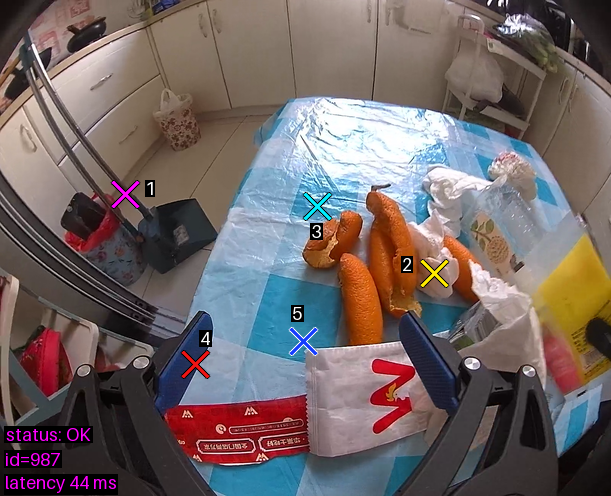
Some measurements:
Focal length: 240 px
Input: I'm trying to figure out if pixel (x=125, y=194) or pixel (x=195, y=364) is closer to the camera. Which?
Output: Pretty sure it's pixel (x=195, y=364).
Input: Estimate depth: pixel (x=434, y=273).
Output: 144 mm.
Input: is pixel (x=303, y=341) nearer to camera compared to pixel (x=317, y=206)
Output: yes
